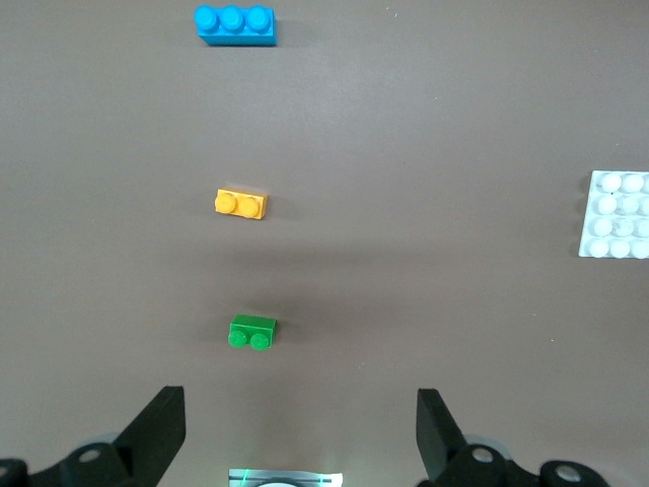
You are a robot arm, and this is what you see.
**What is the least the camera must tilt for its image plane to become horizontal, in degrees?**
13

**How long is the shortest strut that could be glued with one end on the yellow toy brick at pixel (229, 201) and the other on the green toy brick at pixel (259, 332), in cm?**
15.7

